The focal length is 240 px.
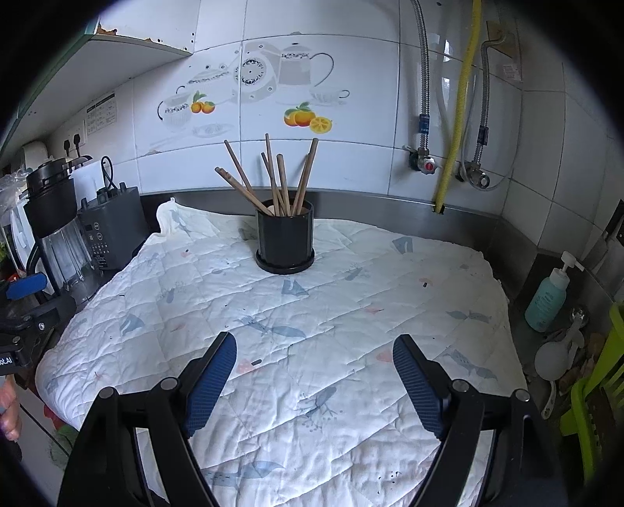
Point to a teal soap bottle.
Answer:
[548,296]

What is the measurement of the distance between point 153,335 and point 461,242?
661 millimetres

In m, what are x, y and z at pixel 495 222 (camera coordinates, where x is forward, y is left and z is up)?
(0.470, -0.461, 0.120)

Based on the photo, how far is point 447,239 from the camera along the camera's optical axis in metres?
0.509

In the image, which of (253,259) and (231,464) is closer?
(231,464)

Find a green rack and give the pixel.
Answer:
[597, 390]

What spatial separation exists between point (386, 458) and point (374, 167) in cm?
50.6

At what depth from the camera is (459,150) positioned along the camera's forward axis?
40.7 cm

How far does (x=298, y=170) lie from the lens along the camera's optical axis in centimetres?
49.2

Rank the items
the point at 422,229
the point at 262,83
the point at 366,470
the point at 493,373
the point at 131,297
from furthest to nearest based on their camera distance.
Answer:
the point at 422,229 > the point at 262,83 > the point at 131,297 > the point at 493,373 > the point at 366,470

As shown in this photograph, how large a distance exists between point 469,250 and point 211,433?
1.996ft

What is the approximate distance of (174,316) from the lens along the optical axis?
326 millimetres

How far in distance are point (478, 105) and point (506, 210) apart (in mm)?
278

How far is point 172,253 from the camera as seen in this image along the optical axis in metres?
0.474

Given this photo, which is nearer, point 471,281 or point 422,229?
point 471,281

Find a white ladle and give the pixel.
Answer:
(554, 363)

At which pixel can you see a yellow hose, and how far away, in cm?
[458,105], 32.3 cm

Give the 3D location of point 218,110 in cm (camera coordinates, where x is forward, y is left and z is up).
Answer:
(41.8, 21.2, 35.5)

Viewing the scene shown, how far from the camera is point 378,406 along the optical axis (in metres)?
0.226

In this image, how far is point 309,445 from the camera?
0.190 meters

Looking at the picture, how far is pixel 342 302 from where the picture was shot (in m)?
0.376
